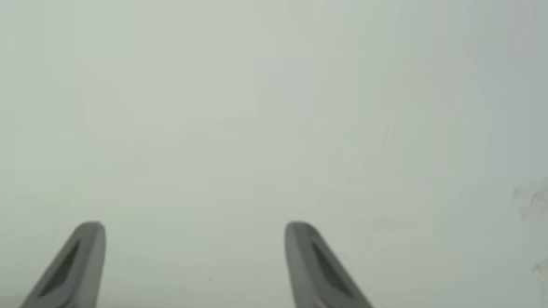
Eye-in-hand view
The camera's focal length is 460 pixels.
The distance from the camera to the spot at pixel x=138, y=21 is 59.9 cm.
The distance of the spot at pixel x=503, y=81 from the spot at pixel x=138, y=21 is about 45.1 cm.
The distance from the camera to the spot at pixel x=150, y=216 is 64.0 cm.
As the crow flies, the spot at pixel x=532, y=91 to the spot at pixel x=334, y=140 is 23.0 cm.
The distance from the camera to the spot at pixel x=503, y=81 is 60.1 cm.
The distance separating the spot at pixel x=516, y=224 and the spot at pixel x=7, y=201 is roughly 71.0 cm.
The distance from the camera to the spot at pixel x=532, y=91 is 60.1 cm.
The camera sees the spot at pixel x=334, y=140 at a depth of 61.8 cm.
